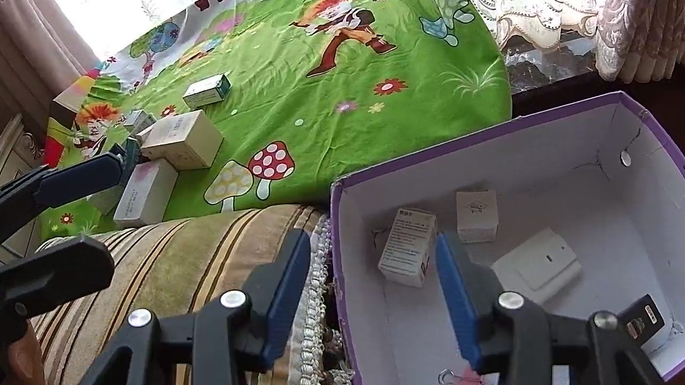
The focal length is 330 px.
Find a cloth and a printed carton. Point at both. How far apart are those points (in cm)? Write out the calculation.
Cloth: at (342, 95), depth ≈ 37.4 cm
Printed carton: at (408, 248), depth ≈ 30.7 cm
Offset in the image plane ≈ 17.1 cm
Depth offset = 37.4 - 30.7 = 6.7 cm
Straight-line distance = sqrt(offset in the image plane^2 + depth offset^2) = sqrt(17.1^2 + 6.7^2) = 18.4 cm
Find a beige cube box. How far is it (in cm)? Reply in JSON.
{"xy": [477, 216], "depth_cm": 30.7}
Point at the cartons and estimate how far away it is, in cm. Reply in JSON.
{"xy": [183, 141], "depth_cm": 32.9}
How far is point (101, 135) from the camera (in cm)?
56.5
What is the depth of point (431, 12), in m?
0.395
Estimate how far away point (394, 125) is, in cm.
32.1
